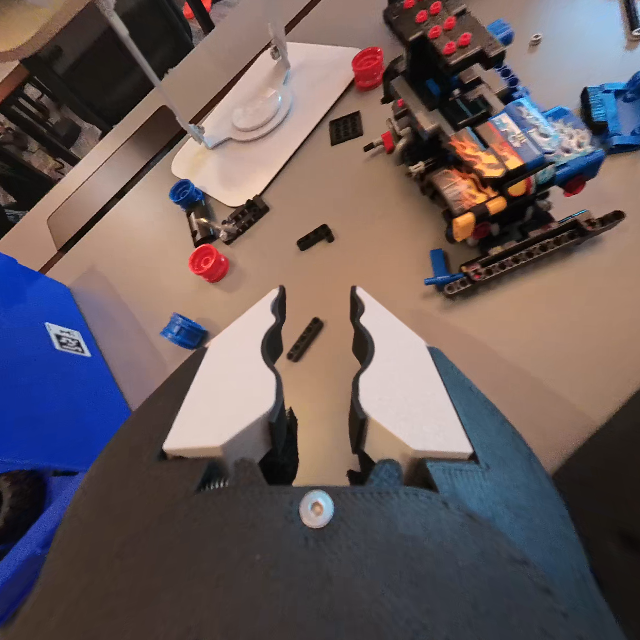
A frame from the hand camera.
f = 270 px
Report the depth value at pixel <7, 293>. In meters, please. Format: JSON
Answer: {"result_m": 0.241}
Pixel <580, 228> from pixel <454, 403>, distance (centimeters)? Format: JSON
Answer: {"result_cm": 16.2}
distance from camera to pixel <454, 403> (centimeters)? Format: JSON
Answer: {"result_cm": 7.3}
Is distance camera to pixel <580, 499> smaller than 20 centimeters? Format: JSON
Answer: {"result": true}
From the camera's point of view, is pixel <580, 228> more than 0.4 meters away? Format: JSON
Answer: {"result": false}
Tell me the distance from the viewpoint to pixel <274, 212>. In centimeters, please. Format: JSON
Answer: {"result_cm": 26.8}
